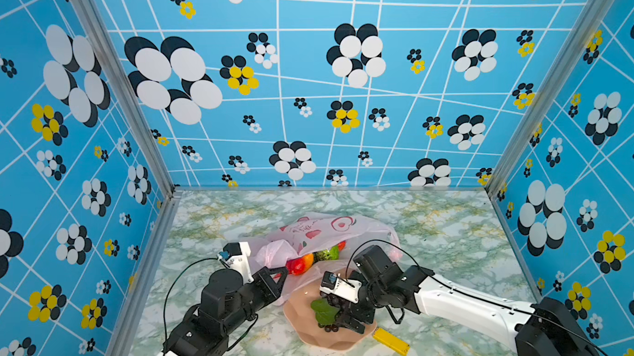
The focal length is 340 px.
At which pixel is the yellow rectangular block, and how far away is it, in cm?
(396, 344), 86.8 cm
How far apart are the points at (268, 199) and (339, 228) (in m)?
0.380
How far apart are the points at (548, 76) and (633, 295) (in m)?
0.595
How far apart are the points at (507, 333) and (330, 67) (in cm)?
76.9
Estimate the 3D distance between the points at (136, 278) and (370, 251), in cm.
77.0
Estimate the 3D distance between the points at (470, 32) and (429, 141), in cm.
33.8
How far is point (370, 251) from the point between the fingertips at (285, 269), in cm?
19.5
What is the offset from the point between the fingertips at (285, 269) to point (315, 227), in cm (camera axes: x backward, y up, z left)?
-17.6, 9.0, -6.9
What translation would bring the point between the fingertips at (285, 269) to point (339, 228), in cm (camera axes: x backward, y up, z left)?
-15.1, 8.7, -13.5
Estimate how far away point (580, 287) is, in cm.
86.5
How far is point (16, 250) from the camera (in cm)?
64.0
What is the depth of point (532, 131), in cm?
103.6
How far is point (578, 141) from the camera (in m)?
0.876
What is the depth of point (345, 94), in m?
0.994
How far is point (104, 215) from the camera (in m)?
0.906
